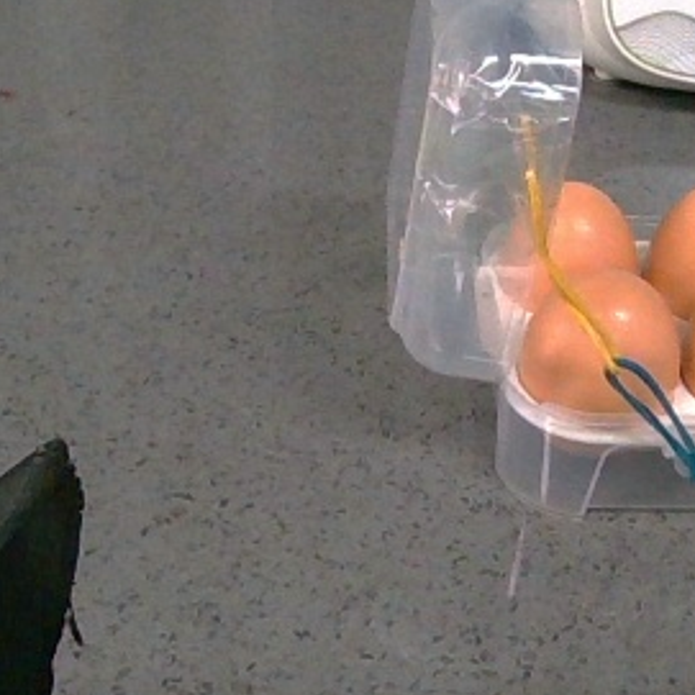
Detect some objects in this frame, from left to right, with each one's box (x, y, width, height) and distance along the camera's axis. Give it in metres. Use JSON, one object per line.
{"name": "brown egg", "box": [518, 269, 162, 144], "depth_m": 0.266}
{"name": "brown egg", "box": [523, 180, 116, 130], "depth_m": 0.297}

